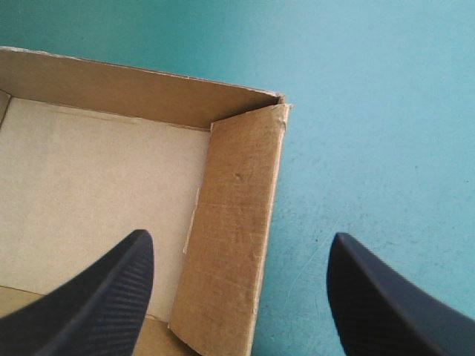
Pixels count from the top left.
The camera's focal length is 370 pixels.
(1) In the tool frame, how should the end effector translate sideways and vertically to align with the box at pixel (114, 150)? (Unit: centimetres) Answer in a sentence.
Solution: It's 12.1 cm left and 4.4 cm down in the gripper's frame.
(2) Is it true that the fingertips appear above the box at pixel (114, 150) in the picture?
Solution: No.
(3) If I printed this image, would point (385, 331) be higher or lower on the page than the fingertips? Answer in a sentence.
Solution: Point (385, 331) is lower in the image.
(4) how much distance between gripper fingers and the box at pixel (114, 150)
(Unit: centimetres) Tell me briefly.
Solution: 27.0 cm in a straight line.
